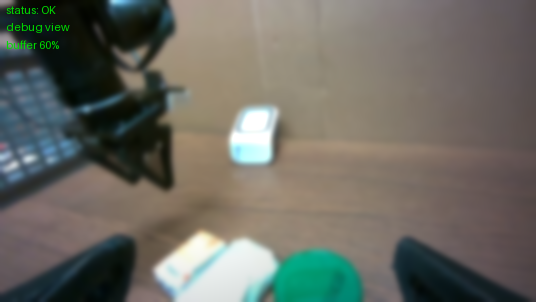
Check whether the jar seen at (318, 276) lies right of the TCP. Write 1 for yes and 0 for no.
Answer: 1
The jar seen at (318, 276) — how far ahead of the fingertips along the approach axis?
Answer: 7.5 cm
